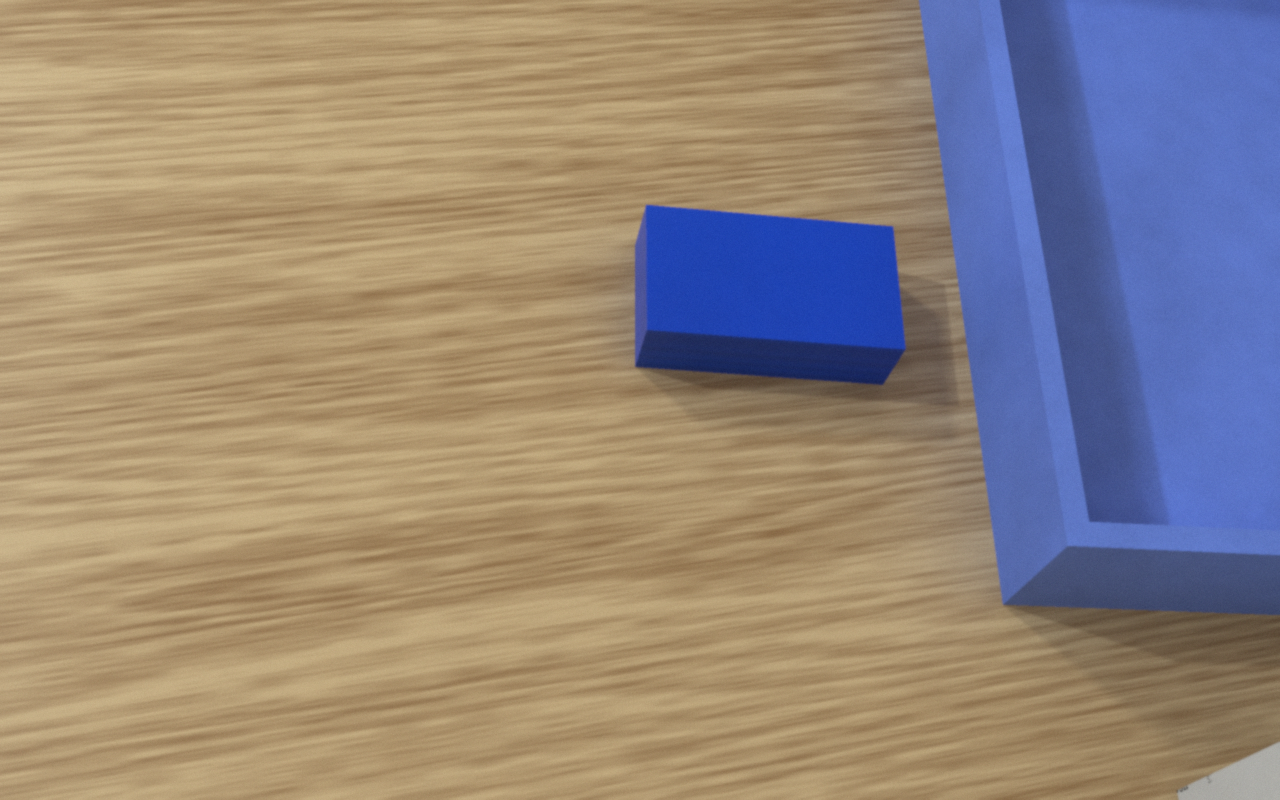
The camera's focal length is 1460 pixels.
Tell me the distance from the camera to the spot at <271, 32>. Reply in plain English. The spot at <271, 32> sits about 45.7 centimeters away.
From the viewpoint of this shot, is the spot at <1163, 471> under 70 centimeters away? Yes
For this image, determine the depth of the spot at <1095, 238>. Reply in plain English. 46.6 centimeters.
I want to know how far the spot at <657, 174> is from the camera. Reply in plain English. 45.5 centimeters, roughly.
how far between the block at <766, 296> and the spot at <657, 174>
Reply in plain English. 6.5 centimeters
